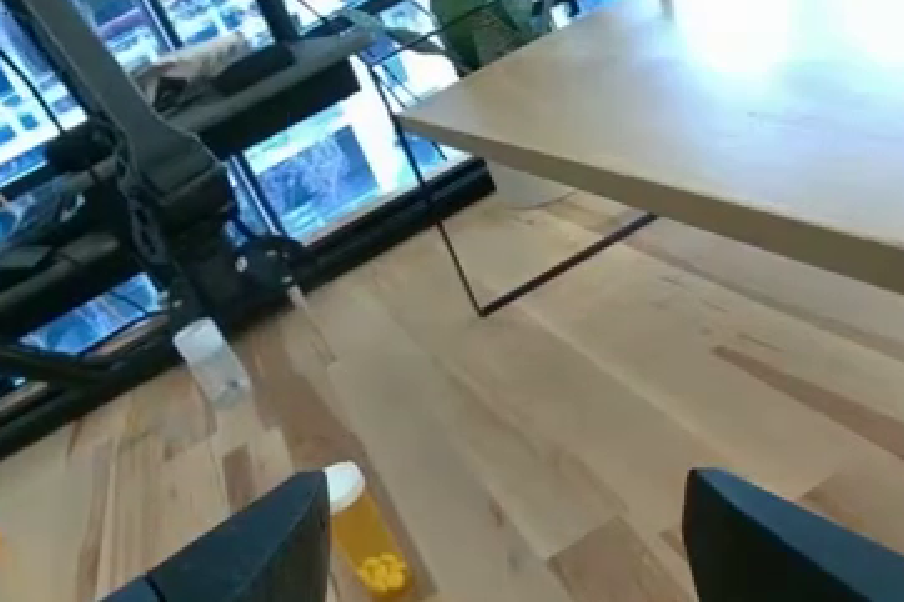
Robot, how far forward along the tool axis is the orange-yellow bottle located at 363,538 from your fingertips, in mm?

199 mm

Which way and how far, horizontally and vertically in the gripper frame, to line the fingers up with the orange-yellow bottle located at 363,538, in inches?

Left: 1.8 in and down: 5.3 in

